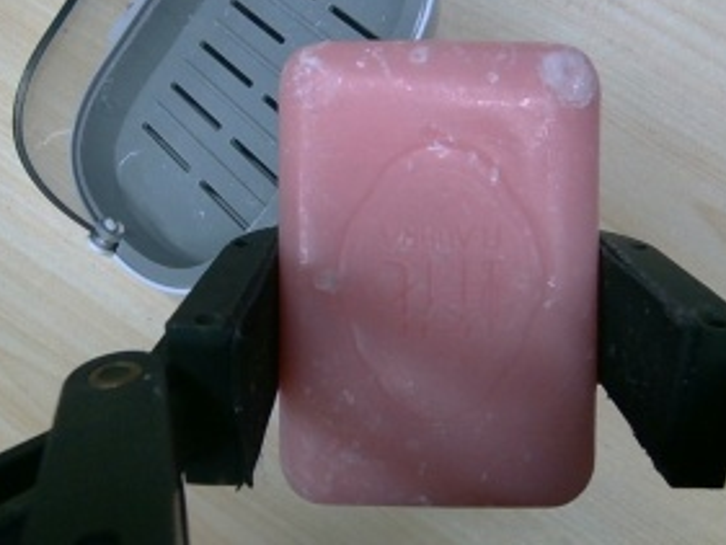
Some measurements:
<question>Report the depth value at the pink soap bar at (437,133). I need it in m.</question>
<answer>about 0.082 m</answer>
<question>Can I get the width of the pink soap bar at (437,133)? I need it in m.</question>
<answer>about 0.048 m</answer>
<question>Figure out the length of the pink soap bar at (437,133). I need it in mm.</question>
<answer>about 70 mm</answer>
